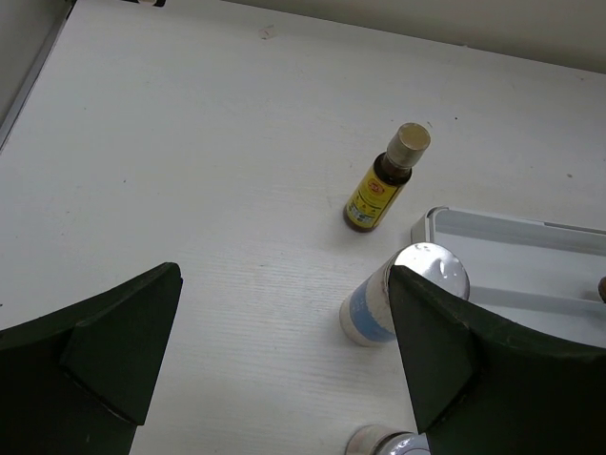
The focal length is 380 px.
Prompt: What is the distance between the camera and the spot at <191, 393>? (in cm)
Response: 33.6

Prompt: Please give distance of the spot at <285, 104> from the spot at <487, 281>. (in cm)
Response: 32.8

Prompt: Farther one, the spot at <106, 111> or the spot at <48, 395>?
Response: spot at <106, 111>

